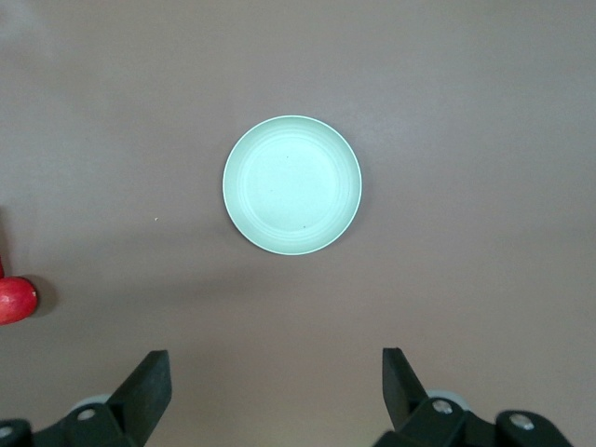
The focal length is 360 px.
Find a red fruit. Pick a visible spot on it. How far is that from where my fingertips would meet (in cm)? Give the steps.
Where the fingertips would meet: at (276, 356), depth ≈ 16.4 cm
Red fruit: at (17, 292), depth ≈ 57.3 cm
Forward = object depth − fingertip depth = 57.3 − 16.4 = 40.9 cm
Right of the fingertips ≈ -44.4 cm
Down from the fingertips ≈ 4.9 cm
Distance = √(forward² + right² + down²) = √(40.9² + (-44.4)² + 4.9²) = 60.6 cm
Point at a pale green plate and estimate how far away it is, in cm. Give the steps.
Location: (292, 181)
Opposite edges: (292, 115), (292, 254)
Size in pixels = 254 − 115 = 139 px
Actual size ≈ 22.6 cm
Distance = focal length × actual size / size in pixels = 360 × 22.6 / 139 = 58.5 cm
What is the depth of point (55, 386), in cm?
65.2
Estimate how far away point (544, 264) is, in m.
0.634
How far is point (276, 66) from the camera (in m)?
0.580
